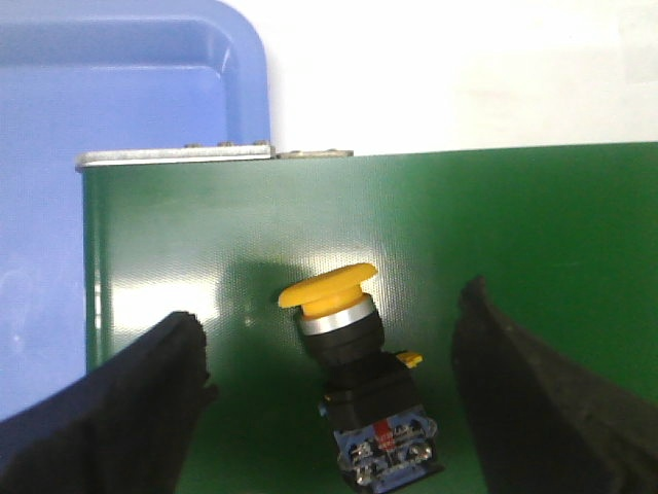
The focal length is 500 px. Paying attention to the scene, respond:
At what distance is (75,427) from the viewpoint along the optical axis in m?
0.071

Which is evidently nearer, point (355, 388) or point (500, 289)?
point (355, 388)

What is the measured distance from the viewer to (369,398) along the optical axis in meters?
0.178

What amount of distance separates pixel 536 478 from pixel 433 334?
0.124m

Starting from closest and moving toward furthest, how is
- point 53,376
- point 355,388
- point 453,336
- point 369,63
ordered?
point 453,336, point 355,388, point 53,376, point 369,63

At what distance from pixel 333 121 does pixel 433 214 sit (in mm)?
97

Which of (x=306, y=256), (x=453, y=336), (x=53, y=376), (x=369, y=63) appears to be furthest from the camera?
(x=369, y=63)

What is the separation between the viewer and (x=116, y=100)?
27.0 cm

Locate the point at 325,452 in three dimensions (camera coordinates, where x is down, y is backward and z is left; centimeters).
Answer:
(8.9, -19.8, 0.2)

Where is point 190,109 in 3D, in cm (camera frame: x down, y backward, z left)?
(-6.2, -27.4, 7.5)

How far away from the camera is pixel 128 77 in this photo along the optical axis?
0.272m

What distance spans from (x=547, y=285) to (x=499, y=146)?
101 mm

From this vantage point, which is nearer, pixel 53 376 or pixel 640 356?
pixel 640 356

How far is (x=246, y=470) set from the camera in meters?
0.194

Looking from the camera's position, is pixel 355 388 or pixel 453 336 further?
pixel 355 388

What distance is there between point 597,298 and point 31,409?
212 mm

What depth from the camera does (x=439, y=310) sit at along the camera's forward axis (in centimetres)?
21.0

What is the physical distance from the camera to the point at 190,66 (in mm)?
275

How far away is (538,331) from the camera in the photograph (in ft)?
0.698

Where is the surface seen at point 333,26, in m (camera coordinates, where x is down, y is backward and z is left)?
(-0.113, -0.290, -0.002)

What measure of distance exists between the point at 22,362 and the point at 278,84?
194 mm

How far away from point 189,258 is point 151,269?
1.5 cm

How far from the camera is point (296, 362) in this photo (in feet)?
0.660
